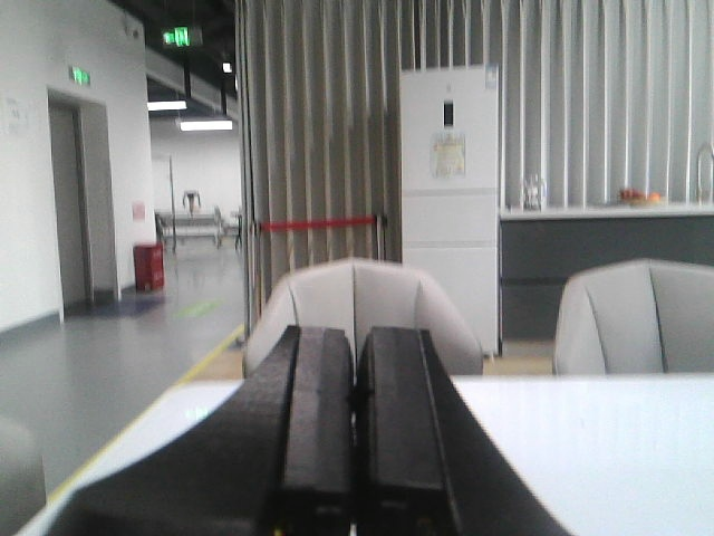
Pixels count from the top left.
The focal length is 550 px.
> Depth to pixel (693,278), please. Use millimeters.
The camera is 1137 mm from pixel (693,278).
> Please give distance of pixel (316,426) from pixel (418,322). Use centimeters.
About 114.1 cm apart.
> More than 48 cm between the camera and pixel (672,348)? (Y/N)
Y
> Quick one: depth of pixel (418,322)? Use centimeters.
Roughly 120.6 cm.
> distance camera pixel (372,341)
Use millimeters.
Its depth is about 109 mm.
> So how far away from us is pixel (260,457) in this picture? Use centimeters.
7.3 cm or so.
